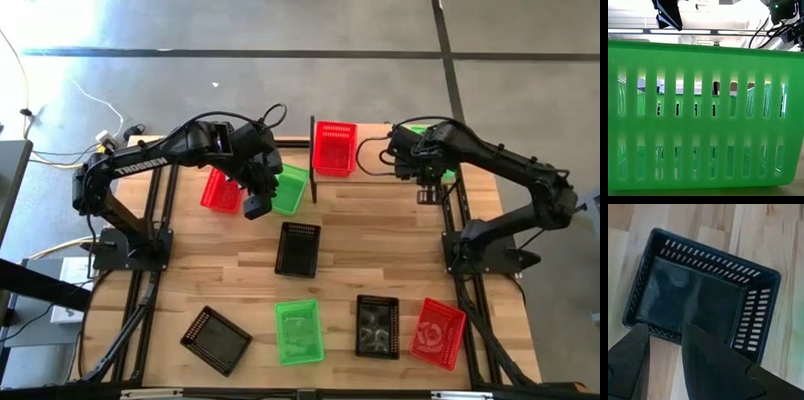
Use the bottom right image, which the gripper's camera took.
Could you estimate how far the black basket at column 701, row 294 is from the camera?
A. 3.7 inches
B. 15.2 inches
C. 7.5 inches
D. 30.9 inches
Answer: B.
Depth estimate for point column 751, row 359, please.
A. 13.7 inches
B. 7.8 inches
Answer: A.
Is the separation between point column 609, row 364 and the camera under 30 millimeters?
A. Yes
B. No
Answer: B.
